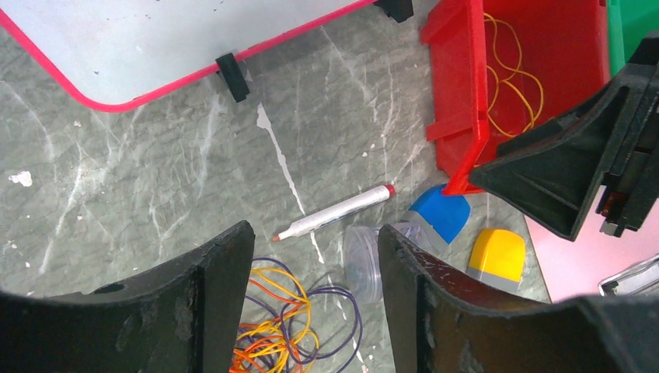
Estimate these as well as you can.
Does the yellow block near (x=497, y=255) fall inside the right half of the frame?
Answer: yes
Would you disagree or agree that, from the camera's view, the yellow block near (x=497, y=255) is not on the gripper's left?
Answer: agree
